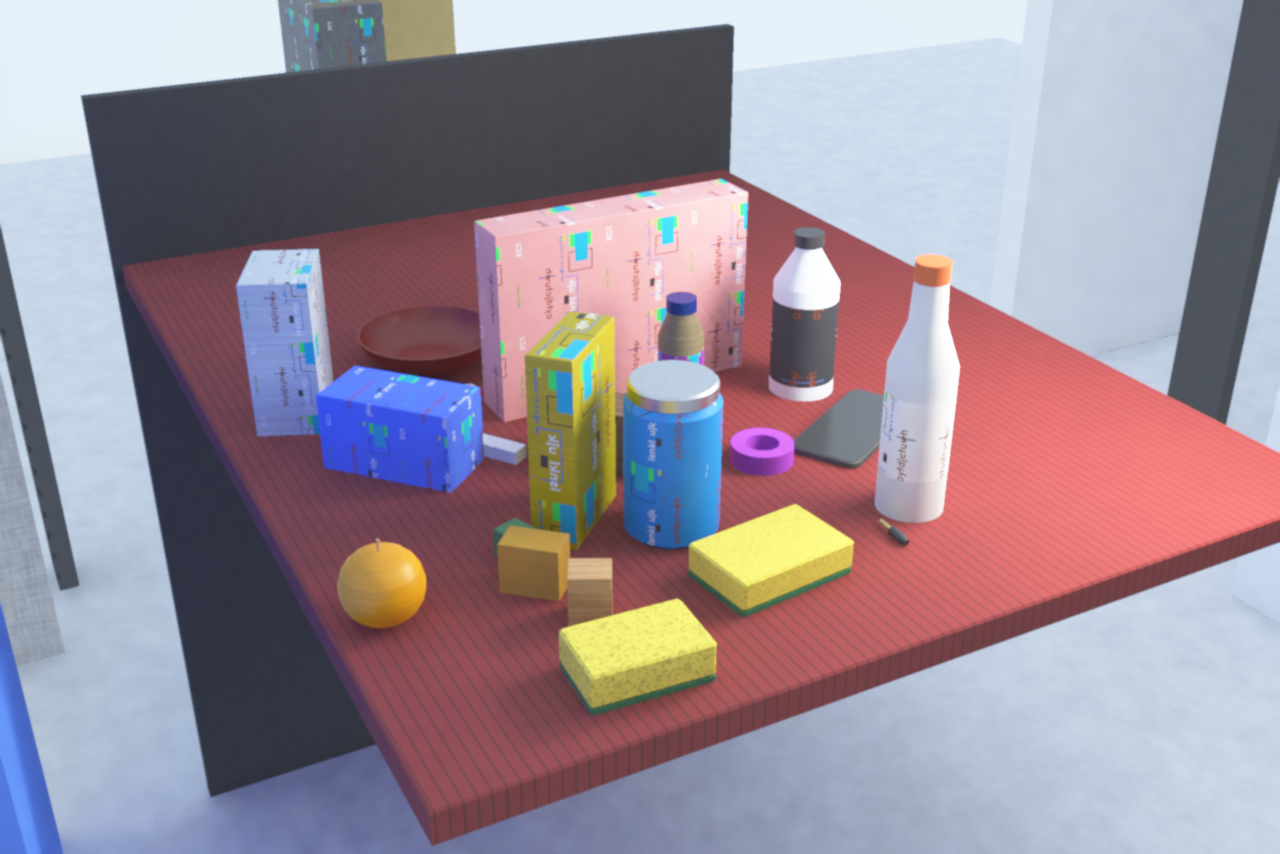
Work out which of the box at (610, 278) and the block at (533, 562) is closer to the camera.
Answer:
Pretty sure it's the block.
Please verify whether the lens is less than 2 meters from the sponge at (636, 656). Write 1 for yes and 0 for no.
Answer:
1
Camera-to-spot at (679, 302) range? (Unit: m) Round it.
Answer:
Depth: 1.3 meters.
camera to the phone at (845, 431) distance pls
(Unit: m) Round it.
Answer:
1.4 meters from the camera.
